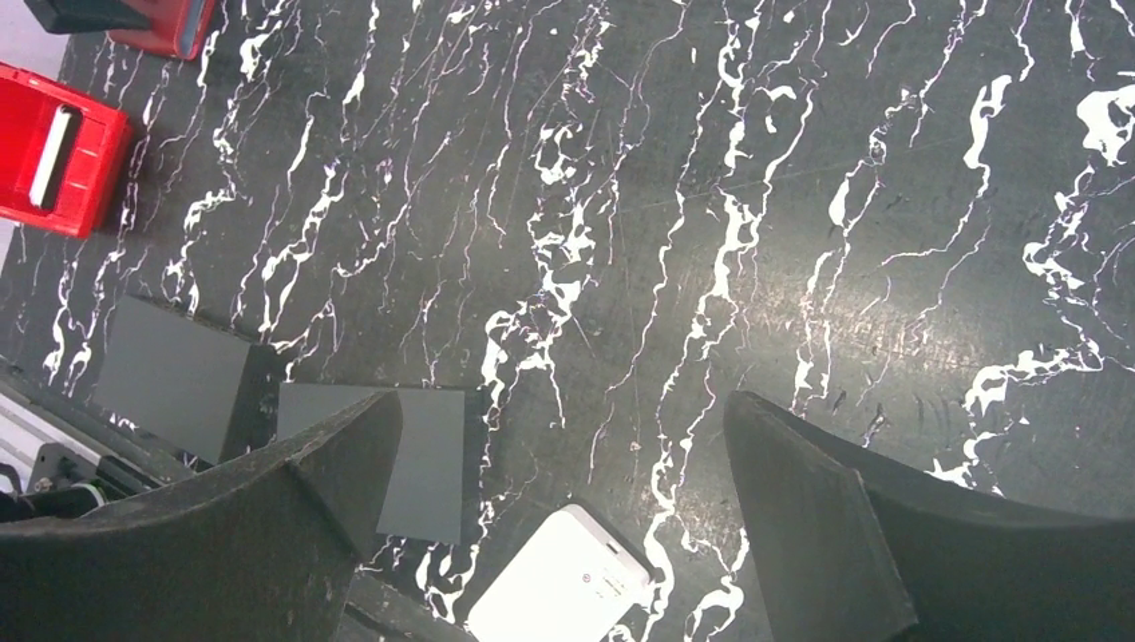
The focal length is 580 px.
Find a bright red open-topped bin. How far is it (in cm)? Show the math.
Pixel: (64, 134)
Opposite edges: (27, 224), (69, 89)
Span in pixels = sqrt((69 - 27)**2 + (224 - 89)**2) = 141 px
Physical span ~ 12.1 cm
Depth = focal length * physical span / span in pixels = 580 * 12.1 / 141 = 49.8 cm
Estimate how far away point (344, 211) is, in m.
0.454
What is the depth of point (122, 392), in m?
0.487
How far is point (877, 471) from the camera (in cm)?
8.7
